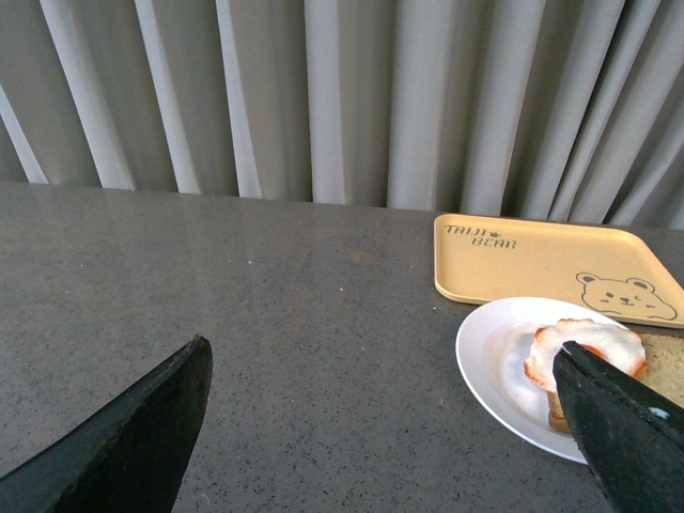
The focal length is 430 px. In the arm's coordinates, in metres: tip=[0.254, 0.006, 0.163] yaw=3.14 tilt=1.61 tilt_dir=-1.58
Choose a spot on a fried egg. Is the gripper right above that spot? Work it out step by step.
Fried egg: at (613, 342)
Where the gripper would land: below the picture
Error right in the picture ≈ 0.237 m
Error up in the picture ≈ 0.213 m
Picture right, in the arm's axes = (cos(yaw), sin(yaw)) = (cos(3.14), sin(3.14)) = (-1.000, 0.002)
Picture up, in the arm's axes = (-sin(yaw), cos(yaw)) = (-0.002, -1.000)
Move = error right * picture right + error up * picture up = 0.237 * (-1.000, 0.002) + 0.213 * (-0.002, -1.000) = (-0.237, -0.213) m
New position = tip + move = (0.254, 0.006) + (-0.237, -0.213) = (0.017, -0.207) m
Distance to move = sqrt((-0.237)^2 + (-0.213)^2) = 0.319 m
Lined up (within 0.02 m)? 0.319 >= 0.02, so no
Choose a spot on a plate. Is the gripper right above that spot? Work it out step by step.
Plate: at (495, 337)
Where the gripper would land: below the picture
Error right in the picture ≈ 0.157 m
Error up in the picture ≈ 0.268 m
Picture right, in the arm's axes = (cos(yaw), sin(yaw)) = (cos(3.14), sin(3.14)) = (-1.000, 0.002)
Picture up, in the arm's axes = (-sin(yaw), cos(yaw)) = (-0.002, -1.000)
Move = error right * picture right + error up * picture up = 0.157 * (-1.000, 0.002) + 0.268 * (-0.002, -1.000) = (-0.158, -0.268) m
New position = tip + move = (0.254, 0.006) + (-0.158, -0.268) = (0.096, -0.262) m
Distance to move = sqrt((-0.158)^2 + (-0.268)^2) = 0.311 m
Lined up (within 0.02 m)? 0.311 >= 0.02, so no
